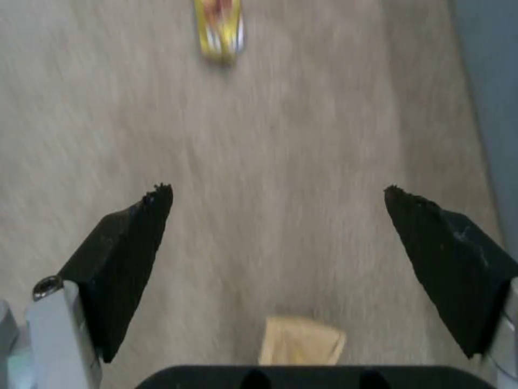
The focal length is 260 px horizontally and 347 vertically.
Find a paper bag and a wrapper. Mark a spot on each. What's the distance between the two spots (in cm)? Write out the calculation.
Paper bag: pixel (301, 340), depth ~ 23.6 cm
Wrapper: pixel (219, 26), depth ~ 38.7 cm
Gap in the image plane ~ 30.1 cm
Depth gap = 38.7 - 23.6 = 15.1 cm
Total distance = sqrt(gap in the image plane**2 + depth gap**2) = sqrt(30.1**2 + 15.1**2) = 33.7 cm
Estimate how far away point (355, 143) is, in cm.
36.5
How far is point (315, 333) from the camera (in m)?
0.239
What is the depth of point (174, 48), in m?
0.390
